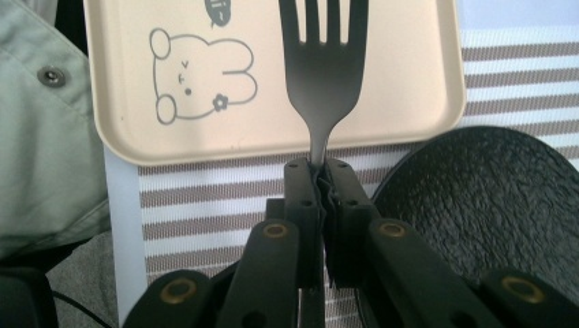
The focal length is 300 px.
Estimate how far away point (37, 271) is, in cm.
19.7
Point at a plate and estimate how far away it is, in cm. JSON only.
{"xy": [492, 198], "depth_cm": 23.3}
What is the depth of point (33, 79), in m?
0.23
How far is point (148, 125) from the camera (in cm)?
20.7
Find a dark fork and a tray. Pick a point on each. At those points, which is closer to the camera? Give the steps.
Dark fork: pixel (327, 62), depth ≈ 9.6 cm
Tray: pixel (108, 103), depth ≈ 20.1 cm
Depths: 9.6 < 20.1
Answer: dark fork
